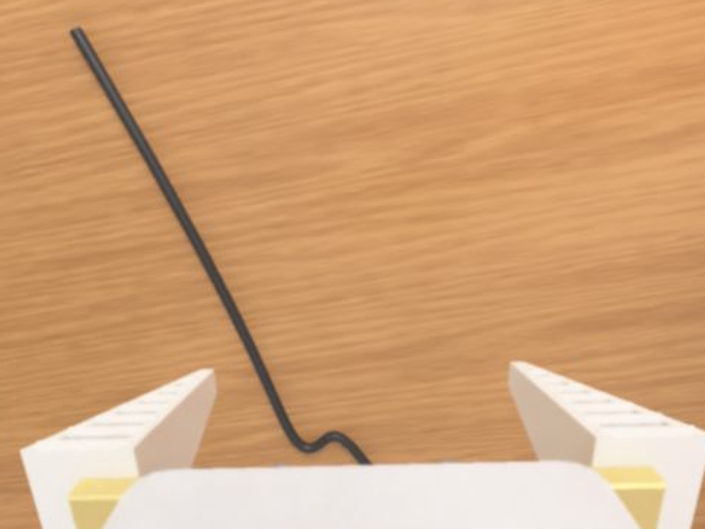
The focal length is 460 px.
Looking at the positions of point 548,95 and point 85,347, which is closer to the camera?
point 548,95

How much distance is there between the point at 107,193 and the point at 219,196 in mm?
63

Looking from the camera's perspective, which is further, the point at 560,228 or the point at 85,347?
the point at 85,347

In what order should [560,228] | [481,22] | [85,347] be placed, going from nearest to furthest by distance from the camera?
[481,22] → [560,228] → [85,347]

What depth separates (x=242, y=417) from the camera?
290 mm

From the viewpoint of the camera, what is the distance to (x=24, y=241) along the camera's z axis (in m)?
0.263

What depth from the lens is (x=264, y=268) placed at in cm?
26.2

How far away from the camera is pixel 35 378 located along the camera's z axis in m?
0.288

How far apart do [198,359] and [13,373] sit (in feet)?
0.393

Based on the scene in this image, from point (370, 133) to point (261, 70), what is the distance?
2.51 inches

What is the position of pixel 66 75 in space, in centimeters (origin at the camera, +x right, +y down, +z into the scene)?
(-14.8, -9.8, 23.7)

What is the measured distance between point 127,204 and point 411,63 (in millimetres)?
171

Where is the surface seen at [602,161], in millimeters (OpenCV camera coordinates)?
(130, -54, 238)

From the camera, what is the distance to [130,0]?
226 millimetres

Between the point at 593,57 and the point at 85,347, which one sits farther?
the point at 85,347

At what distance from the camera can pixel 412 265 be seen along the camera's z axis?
25.8 centimetres

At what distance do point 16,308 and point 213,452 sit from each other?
149mm

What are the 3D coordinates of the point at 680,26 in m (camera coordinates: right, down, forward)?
(0.158, -0.114, 0.219)

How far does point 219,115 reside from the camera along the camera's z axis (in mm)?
239

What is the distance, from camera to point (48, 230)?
0.856 ft

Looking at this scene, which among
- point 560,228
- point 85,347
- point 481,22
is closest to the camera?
point 481,22

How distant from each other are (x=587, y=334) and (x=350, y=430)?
0.154 metres

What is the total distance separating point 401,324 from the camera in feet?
0.879
